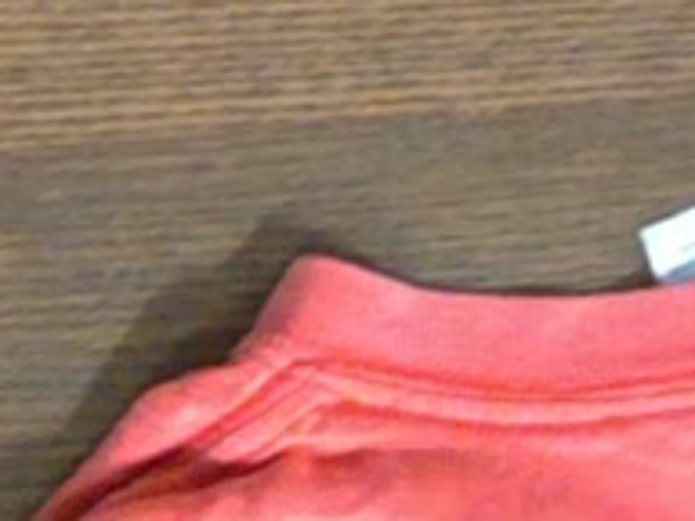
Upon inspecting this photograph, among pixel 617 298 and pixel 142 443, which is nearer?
pixel 142 443

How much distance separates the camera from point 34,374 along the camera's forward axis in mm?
205

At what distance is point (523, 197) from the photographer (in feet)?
0.725

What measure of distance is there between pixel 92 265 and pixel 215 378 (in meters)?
0.030

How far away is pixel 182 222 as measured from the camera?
21.0 centimetres

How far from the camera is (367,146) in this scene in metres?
0.216

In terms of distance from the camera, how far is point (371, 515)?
21.1 centimetres

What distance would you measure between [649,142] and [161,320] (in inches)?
3.80

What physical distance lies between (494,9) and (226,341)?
0.079 metres

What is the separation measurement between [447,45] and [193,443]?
86 mm

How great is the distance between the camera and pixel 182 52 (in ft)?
0.689

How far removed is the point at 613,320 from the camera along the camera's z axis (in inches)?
8.70

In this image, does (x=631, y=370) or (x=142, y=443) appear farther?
(x=631, y=370)

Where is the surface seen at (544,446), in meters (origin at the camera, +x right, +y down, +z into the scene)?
(0.035, 0.033, 0.218)

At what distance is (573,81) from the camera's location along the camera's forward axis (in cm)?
22.3

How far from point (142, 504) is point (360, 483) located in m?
0.039

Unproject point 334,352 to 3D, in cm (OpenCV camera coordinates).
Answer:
(-0.3, 1.6, 21.1)

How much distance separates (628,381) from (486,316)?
29 mm

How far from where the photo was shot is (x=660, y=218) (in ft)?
0.741

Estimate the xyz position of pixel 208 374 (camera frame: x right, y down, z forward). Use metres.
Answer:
(-0.025, 0.020, 0.205)
